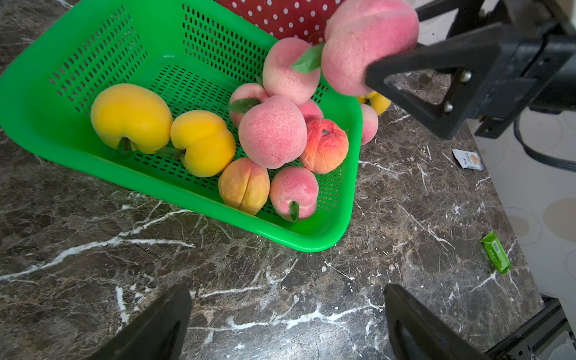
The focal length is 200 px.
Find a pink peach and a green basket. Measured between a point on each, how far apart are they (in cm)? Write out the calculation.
Pink peach: pixel (286, 83), depth ~ 25.7 cm
Green basket: pixel (187, 50), depth ~ 33.9 cm
Offset in the image plane ~ 18.9 cm
Depth offset = 33.9 - 25.7 = 8.2 cm
Straight-line distance = sqrt(offset in the image plane**2 + depth offset**2) = sqrt(18.9**2 + 8.2**2) = 20.6 cm
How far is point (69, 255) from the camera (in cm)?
23.2
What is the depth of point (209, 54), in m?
0.334
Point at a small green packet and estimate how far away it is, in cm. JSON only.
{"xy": [490, 241], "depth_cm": 48.6}
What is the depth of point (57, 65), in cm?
20.4
